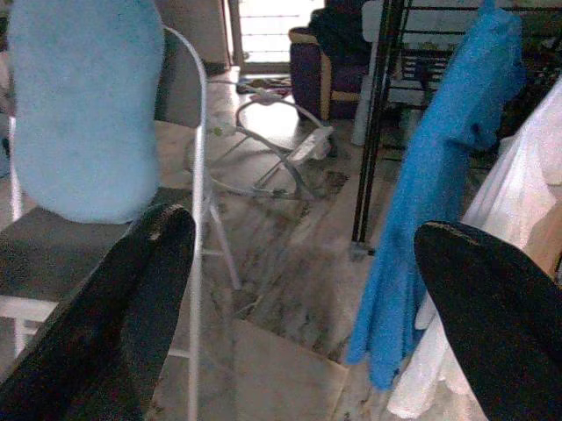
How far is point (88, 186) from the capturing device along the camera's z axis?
0.660 meters

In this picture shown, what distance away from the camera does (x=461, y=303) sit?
0.265 ft

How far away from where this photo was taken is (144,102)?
626 mm

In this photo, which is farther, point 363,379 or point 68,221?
point 363,379

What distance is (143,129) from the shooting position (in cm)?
64.4

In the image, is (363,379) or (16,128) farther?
(363,379)

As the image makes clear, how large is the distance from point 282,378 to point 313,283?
30.8cm

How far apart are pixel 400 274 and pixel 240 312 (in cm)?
57.7

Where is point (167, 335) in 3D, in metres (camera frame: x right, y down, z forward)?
(-0.028, 0.030, 0.084)

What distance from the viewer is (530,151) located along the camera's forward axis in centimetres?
41.4

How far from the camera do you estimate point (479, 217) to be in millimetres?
468

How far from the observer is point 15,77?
0.637 metres

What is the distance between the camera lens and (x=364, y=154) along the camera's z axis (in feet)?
3.519

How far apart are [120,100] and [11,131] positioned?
0.250 metres

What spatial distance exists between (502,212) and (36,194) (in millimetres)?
785

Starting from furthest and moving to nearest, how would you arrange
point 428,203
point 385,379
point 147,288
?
point 385,379 → point 428,203 → point 147,288

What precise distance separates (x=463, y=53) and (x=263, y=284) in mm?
808

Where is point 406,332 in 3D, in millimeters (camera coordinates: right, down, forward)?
(197, 202, 581)

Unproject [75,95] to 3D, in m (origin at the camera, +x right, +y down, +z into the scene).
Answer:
(-0.363, -0.198, 0.616)

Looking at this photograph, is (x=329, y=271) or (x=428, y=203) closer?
(x=428, y=203)

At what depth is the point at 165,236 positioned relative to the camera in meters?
0.080

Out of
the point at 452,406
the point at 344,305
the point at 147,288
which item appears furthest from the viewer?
the point at 344,305

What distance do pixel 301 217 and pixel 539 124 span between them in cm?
97.2
